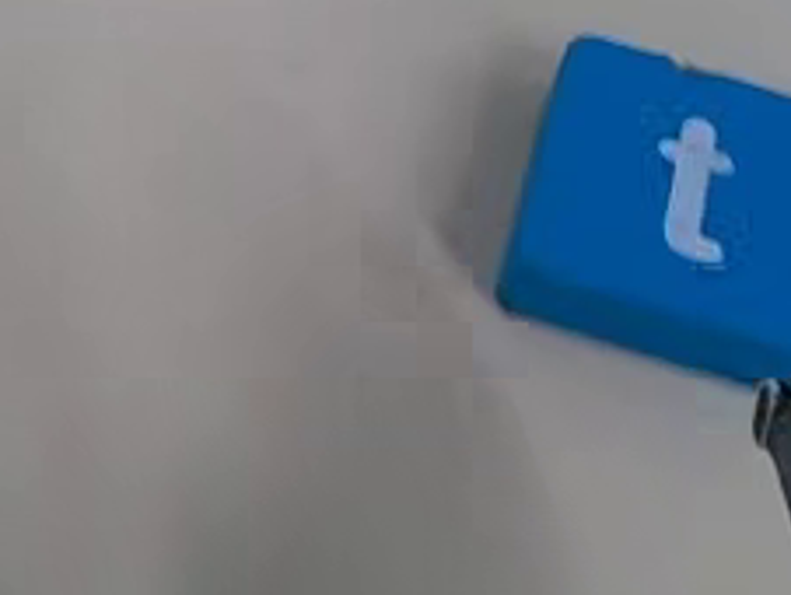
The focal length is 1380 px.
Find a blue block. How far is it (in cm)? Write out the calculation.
Position in the image: (680, 225)
Opposite edges: (651, 351), (729, 78)
Apparent size = sqrt((729 - 651)^2 + (351 - 78)^2) = 284 px
True size ≈ 3.0 cm
Distance from the camera = focal length * true size / apparent size = 1380 * 3.0 / 284 = 14.6 cm
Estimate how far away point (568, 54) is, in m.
0.145
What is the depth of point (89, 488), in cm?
13.4
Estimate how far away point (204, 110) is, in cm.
15.3
